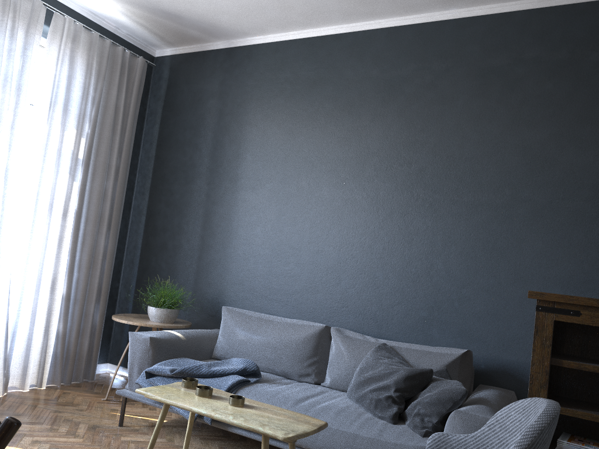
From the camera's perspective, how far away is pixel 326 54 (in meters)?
3.98

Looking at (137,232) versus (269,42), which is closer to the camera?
(269,42)

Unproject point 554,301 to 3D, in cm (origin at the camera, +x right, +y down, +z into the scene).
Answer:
(129, 35, 263)

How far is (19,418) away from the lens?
3199 millimetres

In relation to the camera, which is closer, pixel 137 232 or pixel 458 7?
pixel 458 7

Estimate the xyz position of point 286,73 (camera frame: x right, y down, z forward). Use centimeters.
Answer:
(-10, -127, 413)

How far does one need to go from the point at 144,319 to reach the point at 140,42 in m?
2.52

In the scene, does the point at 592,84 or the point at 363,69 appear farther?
the point at 363,69

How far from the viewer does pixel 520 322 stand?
3076mm

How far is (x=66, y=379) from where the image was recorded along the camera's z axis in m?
4.08

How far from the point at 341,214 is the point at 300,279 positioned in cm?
57

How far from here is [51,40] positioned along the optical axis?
380 centimetres

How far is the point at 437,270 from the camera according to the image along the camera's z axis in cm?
335

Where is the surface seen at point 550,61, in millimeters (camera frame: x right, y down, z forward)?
(1542, -1050, 3183)

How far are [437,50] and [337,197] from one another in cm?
122

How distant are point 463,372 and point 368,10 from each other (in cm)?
250

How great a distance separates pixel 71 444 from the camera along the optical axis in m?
2.90

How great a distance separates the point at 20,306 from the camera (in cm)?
369

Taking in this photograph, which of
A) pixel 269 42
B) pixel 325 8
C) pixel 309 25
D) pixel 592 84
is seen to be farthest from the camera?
pixel 269 42

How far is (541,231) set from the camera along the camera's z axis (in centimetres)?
308

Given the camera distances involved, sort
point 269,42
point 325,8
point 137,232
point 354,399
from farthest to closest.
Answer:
1. point 137,232
2. point 269,42
3. point 325,8
4. point 354,399

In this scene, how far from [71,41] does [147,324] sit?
87.4 inches

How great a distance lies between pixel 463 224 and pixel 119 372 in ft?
10.5
